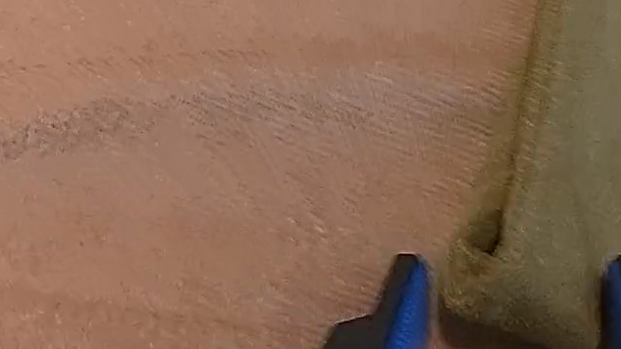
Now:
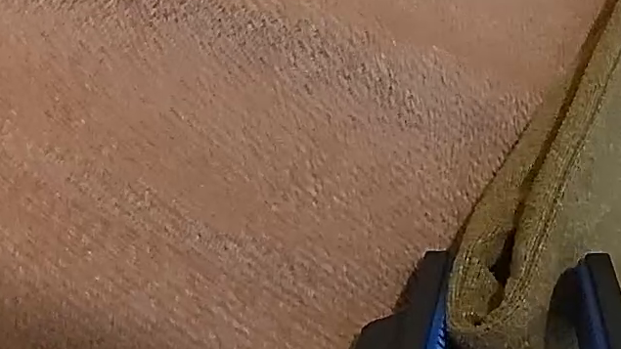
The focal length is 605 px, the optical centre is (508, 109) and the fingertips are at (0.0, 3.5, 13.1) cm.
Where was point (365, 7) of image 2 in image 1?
[305, 51]
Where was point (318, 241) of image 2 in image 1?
[335, 272]
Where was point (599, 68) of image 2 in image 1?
[547, 26]
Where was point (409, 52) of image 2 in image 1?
[356, 75]
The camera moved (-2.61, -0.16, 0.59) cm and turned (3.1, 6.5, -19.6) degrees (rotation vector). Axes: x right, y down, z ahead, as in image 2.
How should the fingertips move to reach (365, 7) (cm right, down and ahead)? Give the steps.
Same point in image 1: (305, 51)
Lens distortion: small
Without the rotation = (305, 51) rotated by (-3.1, -6.5, 19.6) degrees = (256, 3)
Parallax in x = 256 - 365 = -109 px
Pixels from centre = 256 - 508 = -252 px
Depth = (focal length * move right - pixels from centre * move ahead) / parallax = (605 * (-2.61) - (-252) * 0.59) / (-109) = (-1579.05 - (-148.68)) / (-109) = -1430.37 / (-109) = 13.1 cm
Right of the camera = (x - centre x) * depth / focal length = (365 - 508) * 13.1 / 605 = -3.1 cm
Down from the camera = (y - centre y) * depth / focal length = (7 - 109) * 13.1 / 605 = -2.2 cm
Offset = (right, down, depth) - fingertips = (-3.1, -2.2, 13.1) - (0.0, 3.5, 13.1) = (-3.1, -5.7, 0.0) cm
If I closed now, would that point be between the fingertips? no
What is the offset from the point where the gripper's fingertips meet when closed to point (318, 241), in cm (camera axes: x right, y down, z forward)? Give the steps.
Same point in image 1: (335, 272)
Lens distortion: large, but it has little effect on this depth
Without the rotation = (335, 272) rotated by (-3.1, -6.5, 19.6) degrees = (202, 231)
Parallax in x = 202 - 318 = -116 px
Pixels from centre = 202 - 508 = -306 px
Depth = (focal length * move right - pixels from centre * move ahead) / parallax = (605 * (-2.61) - (-306) * 0.59) / (-116) = (-1579.05 - (-180.54)) / (-116) = -1398.51 / (-116) = 12.1 cm
Right of the camera ~ -4.0 cm
Down from the camera ~ 2.8 cm
Offset = (right, down, depth) - fingertips = (-4.0, 2.8, 12.1) - (0.0, 3.5, 13.1) = (-4.0, -0.7, -1.0) cm
If I closed now, would that point be between the fingertips? maybe
